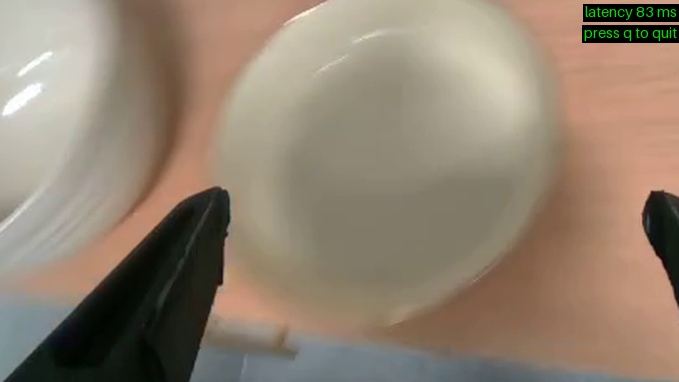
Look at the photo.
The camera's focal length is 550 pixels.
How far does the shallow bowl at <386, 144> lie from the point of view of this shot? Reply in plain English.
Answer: Depth: 0.252 m.
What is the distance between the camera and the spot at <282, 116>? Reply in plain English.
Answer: 0.281 m from the camera.
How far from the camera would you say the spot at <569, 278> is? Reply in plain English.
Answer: It's roughly 0.198 m from the lens.
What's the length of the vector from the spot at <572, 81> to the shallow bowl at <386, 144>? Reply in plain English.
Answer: About 0.087 m apart.
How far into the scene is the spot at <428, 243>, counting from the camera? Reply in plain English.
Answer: It's about 0.225 m away.
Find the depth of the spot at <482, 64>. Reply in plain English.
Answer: About 0.249 m.
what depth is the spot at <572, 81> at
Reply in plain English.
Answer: It's 0.231 m away.
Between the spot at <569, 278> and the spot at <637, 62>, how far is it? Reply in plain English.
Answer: About 0.101 m, straight-line.
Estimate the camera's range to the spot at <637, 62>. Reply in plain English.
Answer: About 0.223 m from the camera.
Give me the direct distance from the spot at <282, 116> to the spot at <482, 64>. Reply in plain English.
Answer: Approximately 0.101 m.
